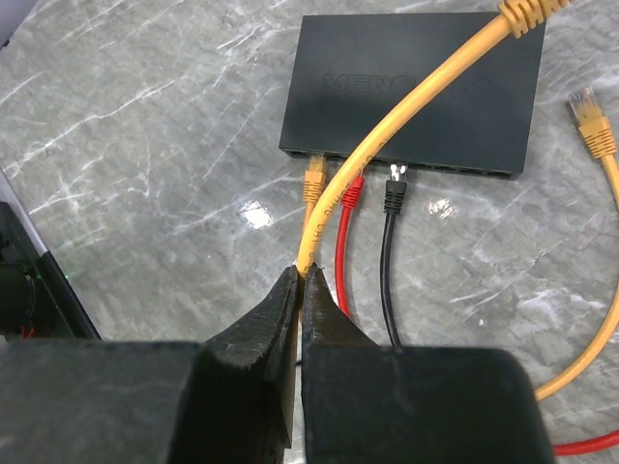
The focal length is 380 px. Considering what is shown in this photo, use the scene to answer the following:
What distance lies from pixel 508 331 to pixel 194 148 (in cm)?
27.5

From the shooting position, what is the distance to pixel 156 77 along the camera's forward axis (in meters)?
0.34

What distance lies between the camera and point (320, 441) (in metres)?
0.03

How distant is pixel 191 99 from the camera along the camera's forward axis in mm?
328

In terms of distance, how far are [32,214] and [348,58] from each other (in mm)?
342

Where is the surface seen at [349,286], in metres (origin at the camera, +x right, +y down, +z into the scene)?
(0.023, 0.040, 0.273)

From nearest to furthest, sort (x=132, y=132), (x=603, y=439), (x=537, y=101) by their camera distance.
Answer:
1. (x=603, y=439)
2. (x=537, y=101)
3. (x=132, y=132)

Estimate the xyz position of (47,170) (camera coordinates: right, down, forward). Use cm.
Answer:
(-26.7, -5.9, 37.5)

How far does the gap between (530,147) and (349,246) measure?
0.14 m

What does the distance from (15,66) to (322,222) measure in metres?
0.46

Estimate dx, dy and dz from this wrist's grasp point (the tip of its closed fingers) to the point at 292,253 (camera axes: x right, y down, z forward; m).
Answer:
(-0.013, -0.001, 0.139)

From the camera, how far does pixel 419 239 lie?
261mm

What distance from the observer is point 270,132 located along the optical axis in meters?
0.30

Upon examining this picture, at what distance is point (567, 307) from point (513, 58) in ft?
0.51

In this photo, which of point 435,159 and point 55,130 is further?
point 55,130

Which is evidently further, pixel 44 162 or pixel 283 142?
pixel 44 162

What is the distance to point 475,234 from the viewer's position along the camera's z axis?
25.0cm

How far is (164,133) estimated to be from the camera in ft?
1.10

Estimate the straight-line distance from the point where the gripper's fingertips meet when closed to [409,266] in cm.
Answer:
13.2

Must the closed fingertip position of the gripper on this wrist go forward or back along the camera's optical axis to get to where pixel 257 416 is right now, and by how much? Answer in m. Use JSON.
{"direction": "back", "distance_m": 0.092}

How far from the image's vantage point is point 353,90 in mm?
259

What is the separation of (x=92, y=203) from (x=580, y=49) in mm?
405

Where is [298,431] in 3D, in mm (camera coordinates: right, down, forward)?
(-3, 35, 65)

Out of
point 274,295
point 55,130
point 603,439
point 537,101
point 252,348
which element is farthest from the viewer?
point 55,130

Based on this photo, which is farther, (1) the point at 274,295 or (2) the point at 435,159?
(2) the point at 435,159

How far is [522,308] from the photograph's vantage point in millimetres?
238

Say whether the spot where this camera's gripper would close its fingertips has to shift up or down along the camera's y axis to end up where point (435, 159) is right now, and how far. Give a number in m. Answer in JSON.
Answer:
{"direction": "up", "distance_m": 0.063}
